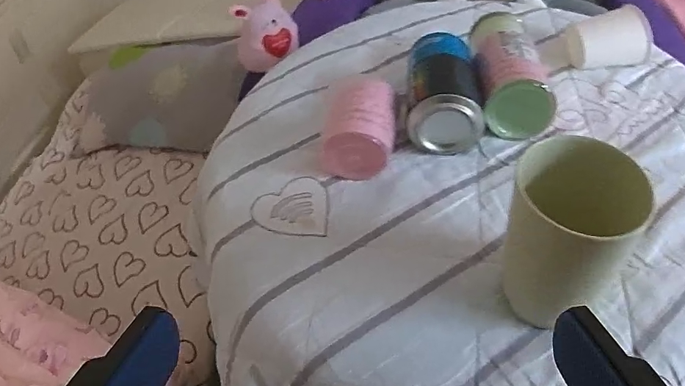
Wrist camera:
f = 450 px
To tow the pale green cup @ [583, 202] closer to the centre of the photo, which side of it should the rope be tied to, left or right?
Left.
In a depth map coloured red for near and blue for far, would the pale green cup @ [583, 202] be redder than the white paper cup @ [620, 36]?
Yes.
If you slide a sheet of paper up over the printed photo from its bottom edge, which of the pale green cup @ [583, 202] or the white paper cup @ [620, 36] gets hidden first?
The pale green cup.
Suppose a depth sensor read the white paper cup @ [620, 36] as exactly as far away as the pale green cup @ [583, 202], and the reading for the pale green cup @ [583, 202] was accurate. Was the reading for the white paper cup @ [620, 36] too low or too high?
Too low.
